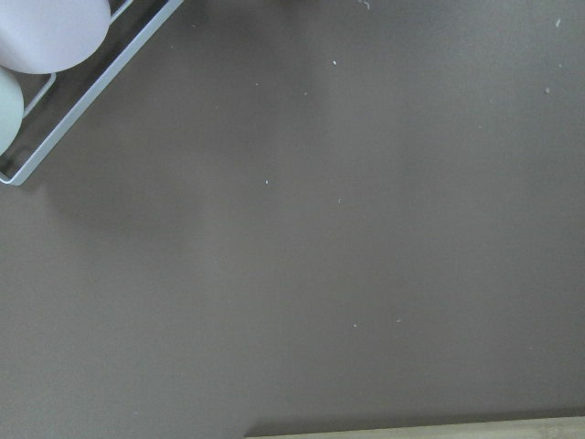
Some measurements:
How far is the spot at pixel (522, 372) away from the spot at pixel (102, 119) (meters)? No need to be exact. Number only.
0.39
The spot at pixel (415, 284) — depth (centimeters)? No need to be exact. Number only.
35
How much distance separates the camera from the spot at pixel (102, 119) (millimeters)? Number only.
329
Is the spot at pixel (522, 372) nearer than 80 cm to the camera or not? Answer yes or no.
Yes
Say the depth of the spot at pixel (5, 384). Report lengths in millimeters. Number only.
318
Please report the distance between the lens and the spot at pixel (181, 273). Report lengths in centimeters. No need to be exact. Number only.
33
